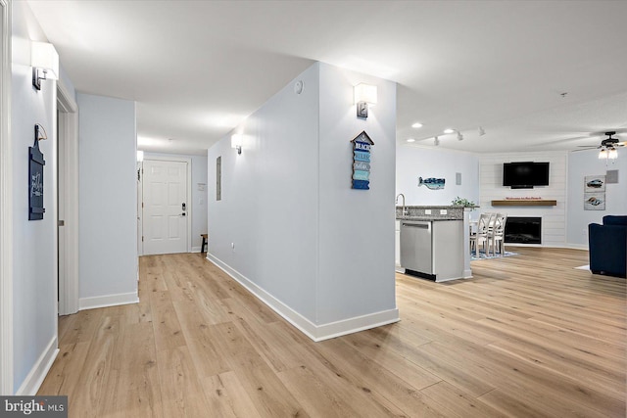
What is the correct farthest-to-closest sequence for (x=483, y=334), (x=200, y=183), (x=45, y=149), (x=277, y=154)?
(x=200, y=183)
(x=277, y=154)
(x=483, y=334)
(x=45, y=149)

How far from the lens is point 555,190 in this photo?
27.6ft

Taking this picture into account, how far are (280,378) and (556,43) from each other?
10.3ft

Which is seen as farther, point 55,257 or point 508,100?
point 508,100

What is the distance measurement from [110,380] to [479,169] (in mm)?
9244

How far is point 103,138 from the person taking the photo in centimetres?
363

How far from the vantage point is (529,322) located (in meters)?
3.08

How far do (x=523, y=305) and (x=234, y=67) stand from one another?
12.7 ft

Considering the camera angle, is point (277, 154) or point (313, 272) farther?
point (277, 154)

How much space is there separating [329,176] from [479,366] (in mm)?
1782

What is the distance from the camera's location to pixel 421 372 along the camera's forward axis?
217 centimetres

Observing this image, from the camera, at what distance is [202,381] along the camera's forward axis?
2.07 metres

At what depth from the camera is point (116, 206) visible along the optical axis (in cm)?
370

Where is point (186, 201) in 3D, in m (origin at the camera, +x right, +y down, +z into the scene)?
(-2.92, -0.18, 7.47)

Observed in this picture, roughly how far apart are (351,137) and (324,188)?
54 cm

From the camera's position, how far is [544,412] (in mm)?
1742

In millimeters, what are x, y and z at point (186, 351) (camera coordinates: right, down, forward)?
(-971, 1094, 2480)

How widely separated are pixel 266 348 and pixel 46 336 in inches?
60.4

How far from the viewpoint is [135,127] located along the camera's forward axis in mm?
3816

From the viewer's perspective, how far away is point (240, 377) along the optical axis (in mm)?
2117

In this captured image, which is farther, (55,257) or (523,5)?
(55,257)

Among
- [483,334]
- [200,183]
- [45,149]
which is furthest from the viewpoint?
[200,183]

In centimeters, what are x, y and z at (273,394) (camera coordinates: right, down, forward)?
(-24, 110, 192)
